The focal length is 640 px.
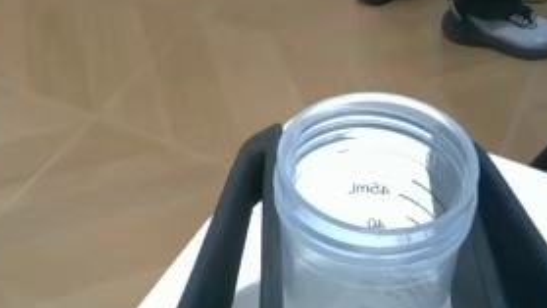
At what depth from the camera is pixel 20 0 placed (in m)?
1.670

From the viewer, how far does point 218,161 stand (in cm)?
123.7

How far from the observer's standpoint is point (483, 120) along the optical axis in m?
1.264

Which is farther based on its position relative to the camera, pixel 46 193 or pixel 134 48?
pixel 134 48

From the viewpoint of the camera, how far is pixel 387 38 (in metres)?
1.453

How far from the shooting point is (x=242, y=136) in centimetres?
127.7

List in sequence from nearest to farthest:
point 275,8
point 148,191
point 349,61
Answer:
point 148,191 < point 349,61 < point 275,8

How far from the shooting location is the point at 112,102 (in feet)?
4.507

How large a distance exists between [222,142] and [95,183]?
25.6 cm

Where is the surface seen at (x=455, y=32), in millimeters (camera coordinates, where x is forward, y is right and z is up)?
(1411, 411, 272)

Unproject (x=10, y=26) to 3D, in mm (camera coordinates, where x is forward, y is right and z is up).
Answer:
(1599, -643, 312)

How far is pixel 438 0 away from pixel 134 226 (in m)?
0.919

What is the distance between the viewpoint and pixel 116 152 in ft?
4.188

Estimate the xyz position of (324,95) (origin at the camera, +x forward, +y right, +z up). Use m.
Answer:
(1.340, 0.110, 0.123)

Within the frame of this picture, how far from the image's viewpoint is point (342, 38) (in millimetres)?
1464

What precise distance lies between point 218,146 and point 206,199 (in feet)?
0.440

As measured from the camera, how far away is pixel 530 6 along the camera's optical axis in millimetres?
1531

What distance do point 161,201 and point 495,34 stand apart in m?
0.799

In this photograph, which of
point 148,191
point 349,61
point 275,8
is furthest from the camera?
point 275,8

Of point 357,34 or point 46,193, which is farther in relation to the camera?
point 357,34

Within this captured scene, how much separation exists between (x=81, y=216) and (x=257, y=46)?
56.3 centimetres

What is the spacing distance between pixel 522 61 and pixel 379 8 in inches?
14.28
